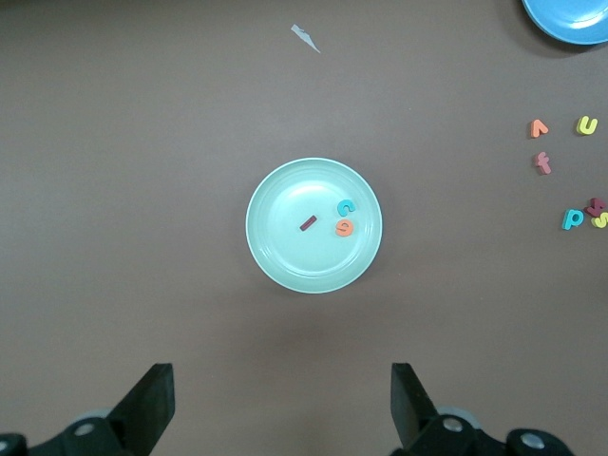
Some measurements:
The along-axis distance from the fingertips to the plate near (300, 251) works out to 15.4 inches.
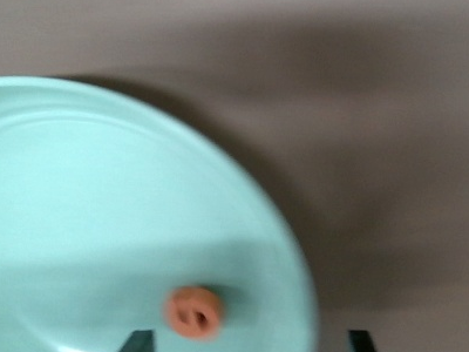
The along-axis distance from the fingertips to the plate near (62, 202) works out to 1.0 inches.
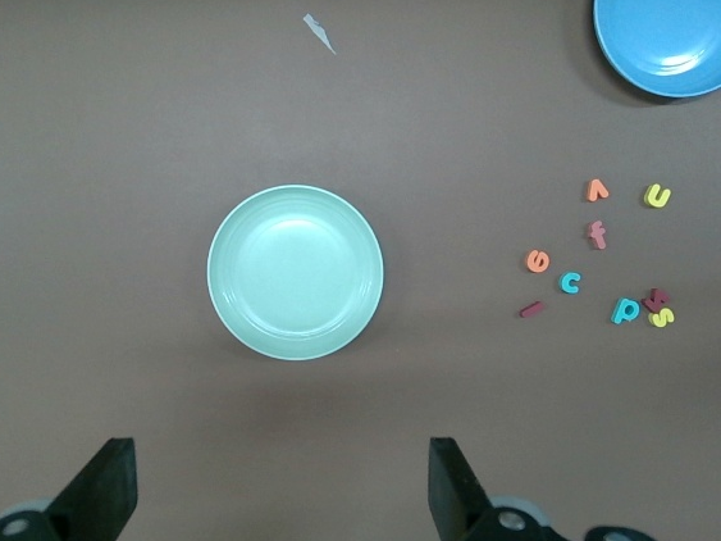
The along-axis distance from the fingertips to the plate near (295, 255) works out to 16.2 inches.
